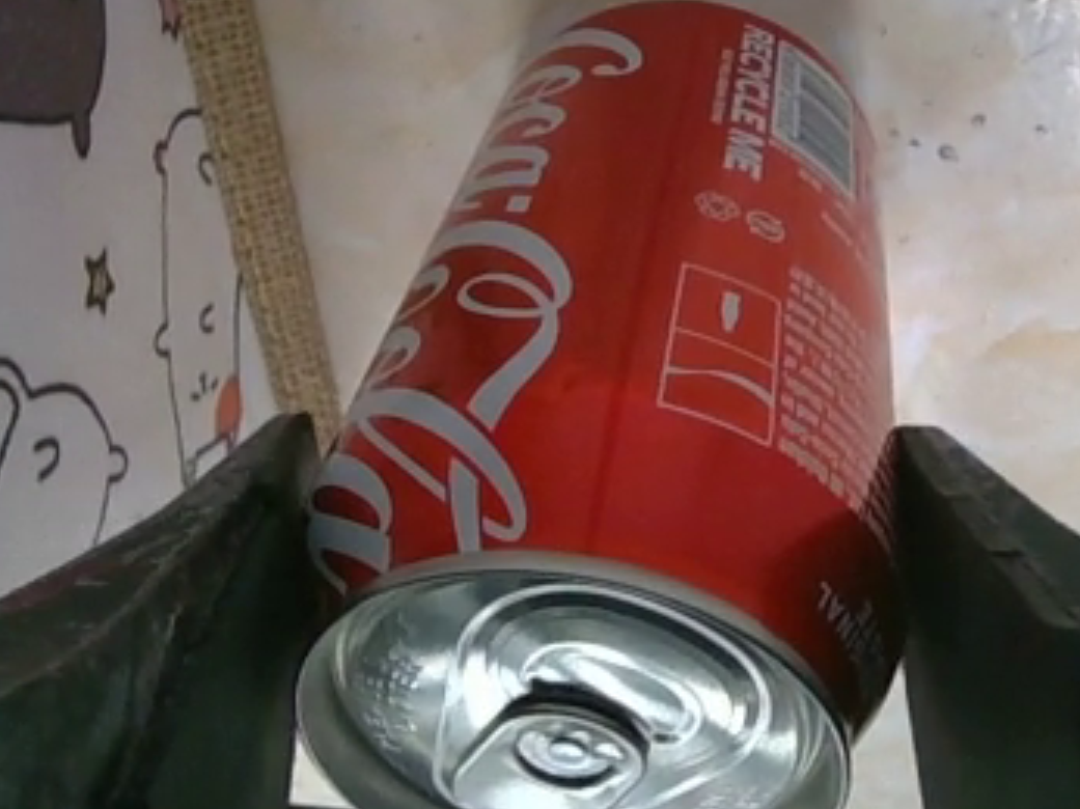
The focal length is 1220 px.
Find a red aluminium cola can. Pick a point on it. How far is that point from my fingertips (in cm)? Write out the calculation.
Where the fingertips would meet: at (625, 434), depth ≈ 14.9 cm
Red aluminium cola can: at (605, 661), depth ≈ 10.9 cm
Ahead = object depth - fingertip depth = 10.9 - 14.9 = -4.0 cm
Right of the fingertips ≈ -0.1 cm
Down from the fingertips ≈ 1.5 cm
Straight-line distance = sqrt(ahead^2 + right^2 + down^2) = sqrt((-4.0)^2 + (-0.1)^2 + 1.5^2) = 4.3 cm
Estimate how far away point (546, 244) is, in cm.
13.3
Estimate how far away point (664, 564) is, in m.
0.10
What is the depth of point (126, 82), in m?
0.18
